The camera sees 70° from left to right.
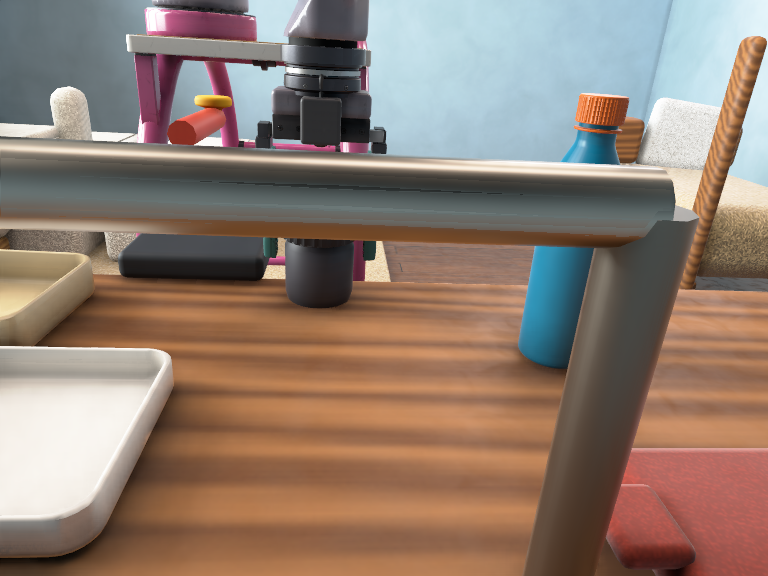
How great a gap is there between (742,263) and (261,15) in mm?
4219

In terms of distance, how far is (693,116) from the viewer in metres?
2.906

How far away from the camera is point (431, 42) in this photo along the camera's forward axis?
4960 millimetres

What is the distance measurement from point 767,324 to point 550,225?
49.3 cm

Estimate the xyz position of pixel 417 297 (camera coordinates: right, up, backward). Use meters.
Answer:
(0.033, -0.009, -0.542)

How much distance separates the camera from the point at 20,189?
0.147 meters

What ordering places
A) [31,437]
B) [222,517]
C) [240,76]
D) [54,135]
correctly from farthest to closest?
[240,76]
[54,135]
[31,437]
[222,517]

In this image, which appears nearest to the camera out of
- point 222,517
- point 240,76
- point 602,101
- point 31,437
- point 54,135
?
point 222,517

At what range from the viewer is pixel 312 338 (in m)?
0.454

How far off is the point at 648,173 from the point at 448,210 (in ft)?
0.206

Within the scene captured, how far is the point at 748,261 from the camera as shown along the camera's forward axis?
7.427ft

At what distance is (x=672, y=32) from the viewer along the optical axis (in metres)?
4.958

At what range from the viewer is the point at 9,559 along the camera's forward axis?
0.820 ft

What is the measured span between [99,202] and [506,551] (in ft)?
0.779

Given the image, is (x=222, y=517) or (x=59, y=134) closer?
(x=222, y=517)

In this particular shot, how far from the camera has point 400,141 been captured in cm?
529.0

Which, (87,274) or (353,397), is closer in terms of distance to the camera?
(353,397)

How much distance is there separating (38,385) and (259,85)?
5091mm

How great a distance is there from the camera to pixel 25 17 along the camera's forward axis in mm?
4659

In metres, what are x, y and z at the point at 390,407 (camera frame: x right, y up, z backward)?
(0.004, -0.081, -0.373)

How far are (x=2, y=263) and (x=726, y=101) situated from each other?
2319 mm

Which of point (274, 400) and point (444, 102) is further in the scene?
point (444, 102)

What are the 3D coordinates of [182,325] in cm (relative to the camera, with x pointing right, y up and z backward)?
(-16.8, -3.1, -46.2)
